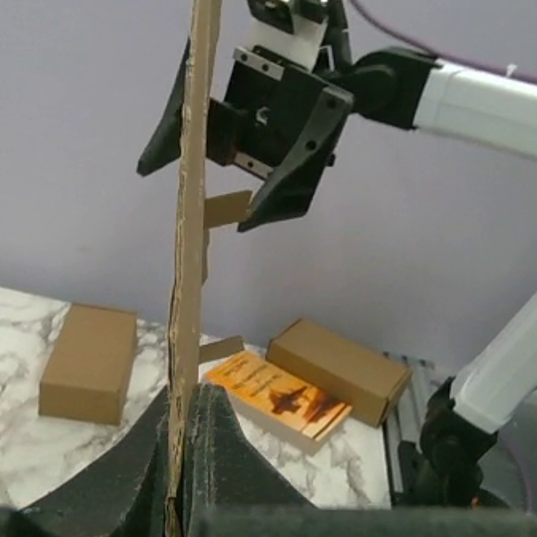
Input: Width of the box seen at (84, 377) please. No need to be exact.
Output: Close to 10 cm.
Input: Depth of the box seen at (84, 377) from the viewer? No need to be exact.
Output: That's 73 cm.
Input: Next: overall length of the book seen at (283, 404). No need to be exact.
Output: About 18 cm.
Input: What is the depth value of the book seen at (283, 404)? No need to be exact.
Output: Depth: 80 cm.
